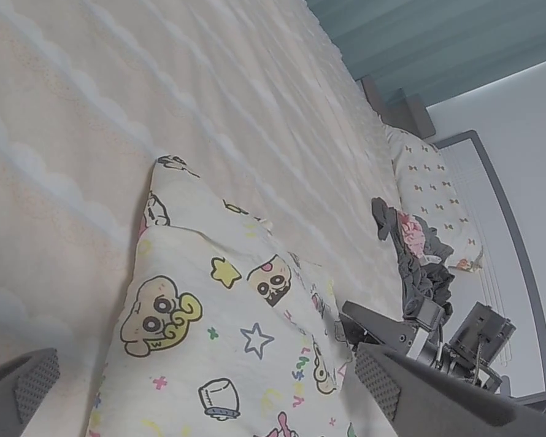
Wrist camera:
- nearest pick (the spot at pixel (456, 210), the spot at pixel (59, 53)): the spot at pixel (59, 53)
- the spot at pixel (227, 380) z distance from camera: 18.0cm
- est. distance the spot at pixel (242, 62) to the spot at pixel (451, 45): 167.9cm
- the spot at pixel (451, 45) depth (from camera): 152.4cm
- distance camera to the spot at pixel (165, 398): 15.0cm
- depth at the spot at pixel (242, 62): 41.0cm
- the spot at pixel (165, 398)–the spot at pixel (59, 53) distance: 23.2cm
